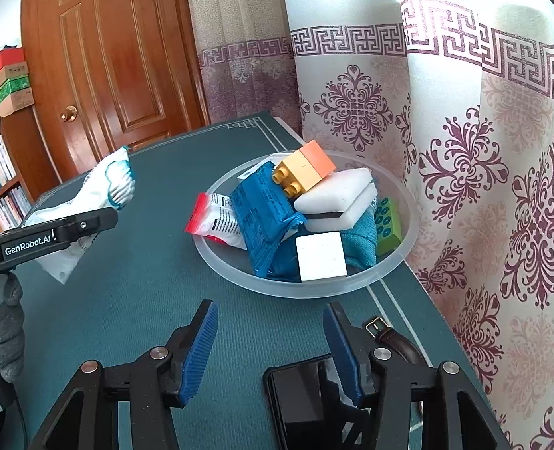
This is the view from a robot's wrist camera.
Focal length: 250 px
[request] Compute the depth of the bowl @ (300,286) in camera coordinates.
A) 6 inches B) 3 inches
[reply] A
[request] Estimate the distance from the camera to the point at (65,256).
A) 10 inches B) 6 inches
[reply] B
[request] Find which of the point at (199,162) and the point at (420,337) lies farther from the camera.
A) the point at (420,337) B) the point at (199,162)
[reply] B
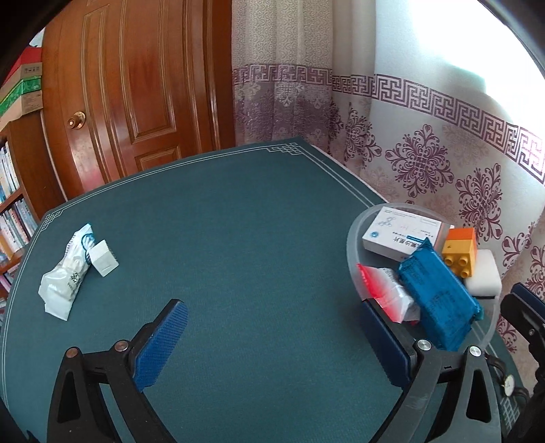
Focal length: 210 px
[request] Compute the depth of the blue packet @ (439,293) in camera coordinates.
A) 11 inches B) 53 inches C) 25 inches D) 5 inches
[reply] D
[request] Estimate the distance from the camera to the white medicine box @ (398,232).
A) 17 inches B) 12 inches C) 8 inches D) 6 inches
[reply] C
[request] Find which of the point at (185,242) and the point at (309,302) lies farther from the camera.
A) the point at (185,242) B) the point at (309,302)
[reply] A
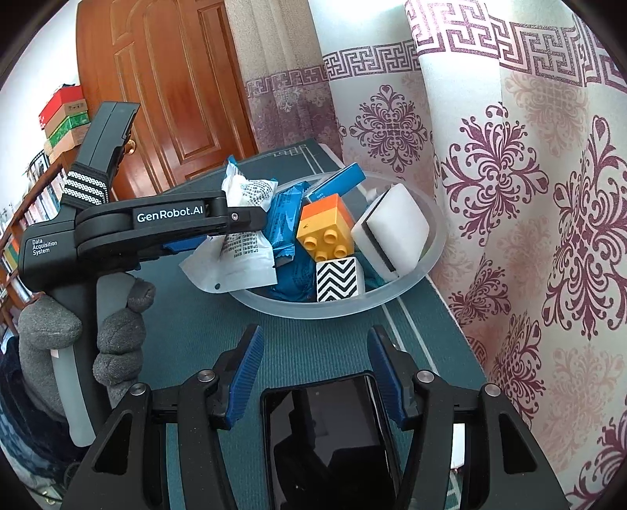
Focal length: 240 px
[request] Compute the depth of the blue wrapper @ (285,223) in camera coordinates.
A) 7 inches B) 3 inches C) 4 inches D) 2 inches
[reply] A
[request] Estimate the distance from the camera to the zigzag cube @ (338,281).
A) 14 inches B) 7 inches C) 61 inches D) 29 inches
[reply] B
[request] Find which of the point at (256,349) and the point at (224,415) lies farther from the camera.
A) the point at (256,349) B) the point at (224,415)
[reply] A
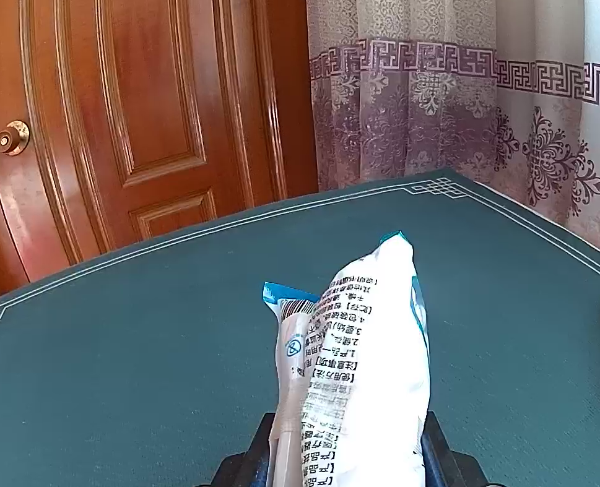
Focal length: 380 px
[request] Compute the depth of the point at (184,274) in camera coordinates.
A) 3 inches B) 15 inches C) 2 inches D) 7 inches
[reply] B
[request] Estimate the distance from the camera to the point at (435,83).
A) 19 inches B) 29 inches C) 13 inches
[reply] A
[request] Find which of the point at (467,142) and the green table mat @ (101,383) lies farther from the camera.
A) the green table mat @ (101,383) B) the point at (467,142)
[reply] B
